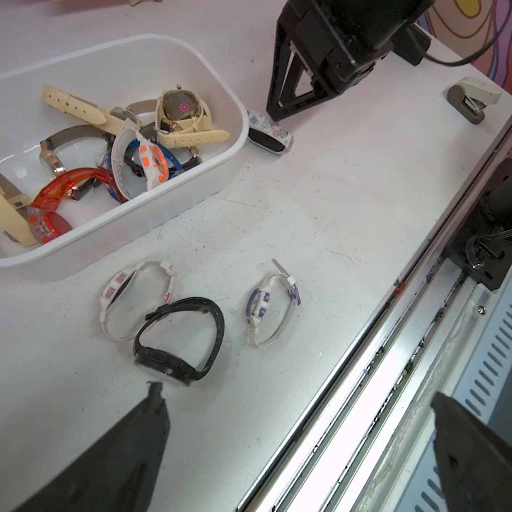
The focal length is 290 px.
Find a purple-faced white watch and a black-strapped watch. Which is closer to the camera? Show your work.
Purple-faced white watch: pixel (259, 297), depth ≈ 24.6 cm
Black-strapped watch: pixel (156, 359), depth ≈ 19.9 cm
Comparison: 19.9 < 24.6
Closer: black-strapped watch
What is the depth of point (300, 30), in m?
0.19
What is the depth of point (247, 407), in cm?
24.0
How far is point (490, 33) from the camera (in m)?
0.50
